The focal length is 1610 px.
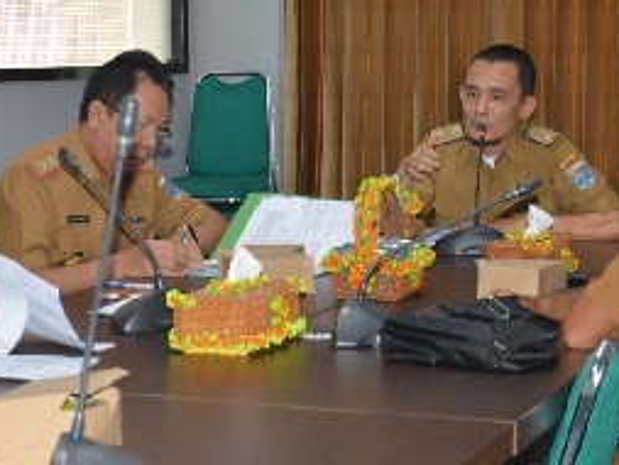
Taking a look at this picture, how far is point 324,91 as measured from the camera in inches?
284

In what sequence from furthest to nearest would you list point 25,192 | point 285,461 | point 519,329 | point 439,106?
point 439,106 > point 25,192 > point 519,329 > point 285,461

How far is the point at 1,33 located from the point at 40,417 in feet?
14.1

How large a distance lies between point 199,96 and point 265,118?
33 centimetres

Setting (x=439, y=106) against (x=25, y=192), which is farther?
(x=439, y=106)

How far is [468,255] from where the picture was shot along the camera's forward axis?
14.1ft

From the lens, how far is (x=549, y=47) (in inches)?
269

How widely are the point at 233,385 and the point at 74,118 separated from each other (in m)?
4.08

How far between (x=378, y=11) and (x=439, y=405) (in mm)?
4794

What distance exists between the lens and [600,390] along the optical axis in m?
2.28

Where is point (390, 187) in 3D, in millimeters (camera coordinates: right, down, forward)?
(188, -105, 3793)

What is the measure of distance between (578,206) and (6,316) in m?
2.42

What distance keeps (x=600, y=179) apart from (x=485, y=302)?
1.90 m

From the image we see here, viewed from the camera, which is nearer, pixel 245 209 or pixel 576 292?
pixel 576 292

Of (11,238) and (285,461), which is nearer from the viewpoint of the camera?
(285,461)

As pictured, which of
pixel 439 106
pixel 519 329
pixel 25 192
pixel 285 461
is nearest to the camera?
pixel 285 461

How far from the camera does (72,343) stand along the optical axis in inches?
113

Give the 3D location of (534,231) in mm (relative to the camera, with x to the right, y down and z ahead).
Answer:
(532, -2, 3863)

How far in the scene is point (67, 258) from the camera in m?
4.27

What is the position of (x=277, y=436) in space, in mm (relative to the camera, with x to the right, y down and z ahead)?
(-44, 282, 2213)

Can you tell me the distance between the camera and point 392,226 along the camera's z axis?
387 centimetres

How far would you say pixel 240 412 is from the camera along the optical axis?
93.5 inches

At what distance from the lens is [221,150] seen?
694cm
